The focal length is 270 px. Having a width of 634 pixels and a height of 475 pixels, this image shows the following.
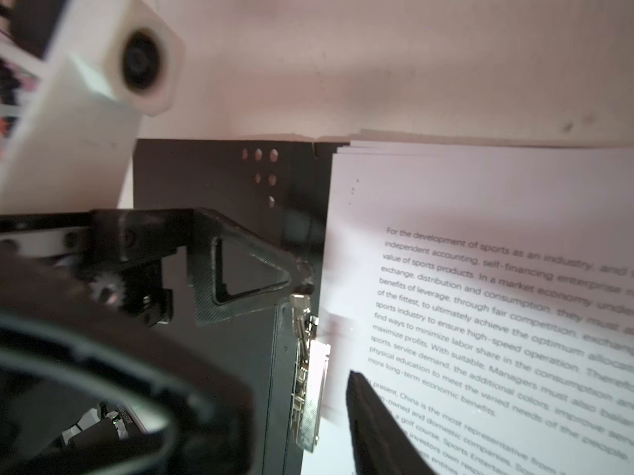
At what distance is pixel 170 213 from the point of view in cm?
14.2

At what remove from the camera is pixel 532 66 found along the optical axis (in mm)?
116

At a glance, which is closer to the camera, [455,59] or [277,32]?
[455,59]

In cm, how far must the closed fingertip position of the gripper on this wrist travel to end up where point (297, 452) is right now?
15.2

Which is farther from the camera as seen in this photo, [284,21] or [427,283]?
[284,21]

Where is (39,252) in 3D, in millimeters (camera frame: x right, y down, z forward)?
(-107, 5, 91)

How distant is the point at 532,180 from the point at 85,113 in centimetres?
17.9

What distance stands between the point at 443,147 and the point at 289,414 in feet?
0.65

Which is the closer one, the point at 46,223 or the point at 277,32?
the point at 46,223

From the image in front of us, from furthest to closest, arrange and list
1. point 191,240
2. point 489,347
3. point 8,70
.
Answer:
point 191,240 > point 489,347 > point 8,70

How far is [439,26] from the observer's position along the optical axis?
13.0 centimetres

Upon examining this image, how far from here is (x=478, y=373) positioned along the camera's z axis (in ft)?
0.45

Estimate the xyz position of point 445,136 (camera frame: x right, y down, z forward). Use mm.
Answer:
(59, -45, 133)

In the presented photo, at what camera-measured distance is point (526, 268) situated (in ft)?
0.40

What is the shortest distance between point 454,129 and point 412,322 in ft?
0.30

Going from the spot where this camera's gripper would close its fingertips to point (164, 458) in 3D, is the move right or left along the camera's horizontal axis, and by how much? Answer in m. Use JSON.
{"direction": "left", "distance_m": 0.018}

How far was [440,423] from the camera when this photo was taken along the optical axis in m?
0.15

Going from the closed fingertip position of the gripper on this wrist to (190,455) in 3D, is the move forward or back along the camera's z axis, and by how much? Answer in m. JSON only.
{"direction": "back", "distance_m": 0.044}

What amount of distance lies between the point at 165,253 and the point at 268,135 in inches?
4.00

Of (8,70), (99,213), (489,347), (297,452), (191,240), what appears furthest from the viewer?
(297,452)

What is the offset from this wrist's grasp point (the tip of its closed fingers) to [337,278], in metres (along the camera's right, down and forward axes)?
(0.023, -0.026, 0.076)

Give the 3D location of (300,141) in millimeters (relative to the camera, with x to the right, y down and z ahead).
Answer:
(-12, -59, 173)

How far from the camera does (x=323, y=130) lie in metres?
0.16

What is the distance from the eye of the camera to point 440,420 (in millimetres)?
147

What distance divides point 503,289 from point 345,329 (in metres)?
0.08

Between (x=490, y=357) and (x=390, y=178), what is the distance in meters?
0.09

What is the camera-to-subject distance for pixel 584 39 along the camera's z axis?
0.11 metres
